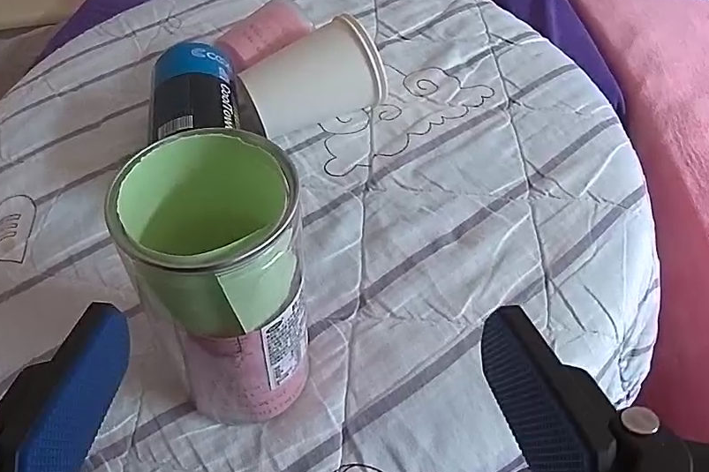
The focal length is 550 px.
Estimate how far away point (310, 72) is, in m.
0.377
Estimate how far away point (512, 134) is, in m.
0.385
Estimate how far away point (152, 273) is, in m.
0.167
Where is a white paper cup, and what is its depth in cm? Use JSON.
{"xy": [329, 74], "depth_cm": 37.6}
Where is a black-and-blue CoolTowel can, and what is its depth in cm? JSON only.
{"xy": [192, 78], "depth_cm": 36.2}
